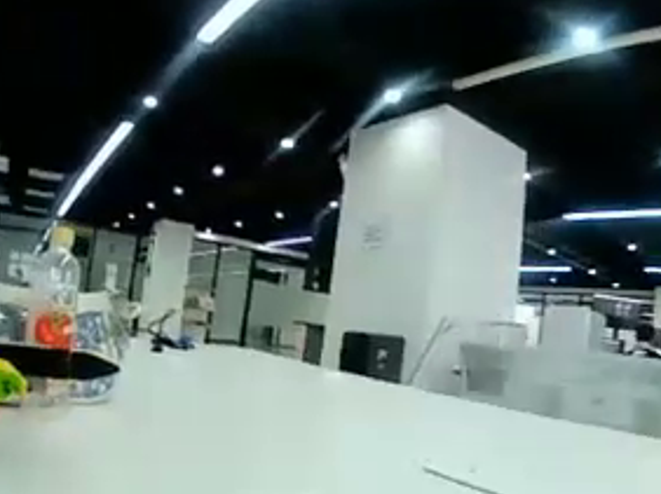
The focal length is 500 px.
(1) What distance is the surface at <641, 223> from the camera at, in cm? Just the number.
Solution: 489.7
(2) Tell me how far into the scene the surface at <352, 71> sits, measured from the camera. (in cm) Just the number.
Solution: 351.3
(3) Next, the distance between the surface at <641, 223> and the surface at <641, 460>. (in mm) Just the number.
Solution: 5307
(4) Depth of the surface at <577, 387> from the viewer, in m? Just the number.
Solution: 1.120
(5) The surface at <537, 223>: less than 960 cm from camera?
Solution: yes
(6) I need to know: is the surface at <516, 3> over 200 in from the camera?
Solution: no
